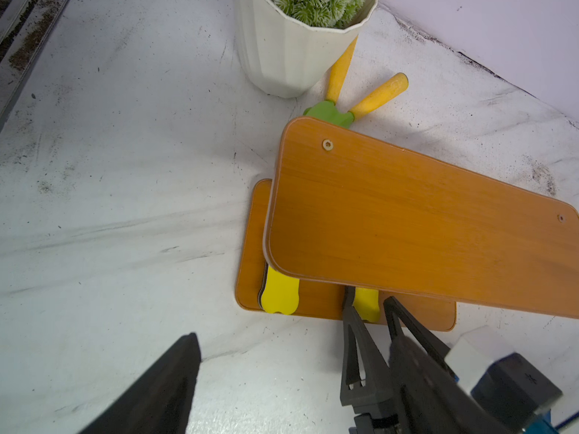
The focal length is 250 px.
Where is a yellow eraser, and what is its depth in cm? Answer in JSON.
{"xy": [278, 299], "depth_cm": 25.1}
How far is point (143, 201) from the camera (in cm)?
25.5
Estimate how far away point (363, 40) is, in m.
0.386
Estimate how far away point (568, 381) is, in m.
0.400
